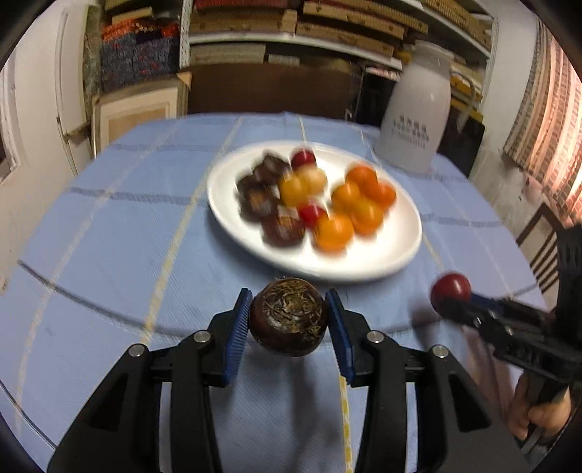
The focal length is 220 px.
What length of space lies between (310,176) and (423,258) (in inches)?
7.00

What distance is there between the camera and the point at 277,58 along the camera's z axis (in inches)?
34.23

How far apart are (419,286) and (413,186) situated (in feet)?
0.794

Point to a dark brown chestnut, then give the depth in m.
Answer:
(288, 314), 0.100 m

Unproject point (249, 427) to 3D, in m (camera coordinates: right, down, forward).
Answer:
(-0.026, 0.129, 0.112)

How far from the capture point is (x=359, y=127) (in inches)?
22.33

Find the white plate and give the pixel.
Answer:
[396, 254]

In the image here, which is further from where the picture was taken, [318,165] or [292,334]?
[318,165]

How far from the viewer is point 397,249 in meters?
0.220

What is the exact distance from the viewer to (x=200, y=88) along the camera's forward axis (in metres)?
0.873

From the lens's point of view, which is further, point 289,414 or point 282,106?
point 282,106

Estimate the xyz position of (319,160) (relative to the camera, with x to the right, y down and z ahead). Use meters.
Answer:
(0.051, -0.128, 0.343)

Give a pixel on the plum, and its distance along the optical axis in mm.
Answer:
(451, 287), 147 mm

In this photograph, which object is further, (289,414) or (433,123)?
(433,123)

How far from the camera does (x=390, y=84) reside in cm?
87.6

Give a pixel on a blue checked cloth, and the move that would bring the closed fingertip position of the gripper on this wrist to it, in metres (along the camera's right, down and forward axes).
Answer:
(120, 233), offset (-0.199, -0.043, 0.082)

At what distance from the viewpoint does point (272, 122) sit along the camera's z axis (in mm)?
503

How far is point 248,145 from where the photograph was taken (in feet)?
1.308

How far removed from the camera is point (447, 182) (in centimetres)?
42.6

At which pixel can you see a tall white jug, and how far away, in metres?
[418,120], 0.341 metres

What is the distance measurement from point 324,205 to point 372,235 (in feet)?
0.234

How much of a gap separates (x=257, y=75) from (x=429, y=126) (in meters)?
0.901
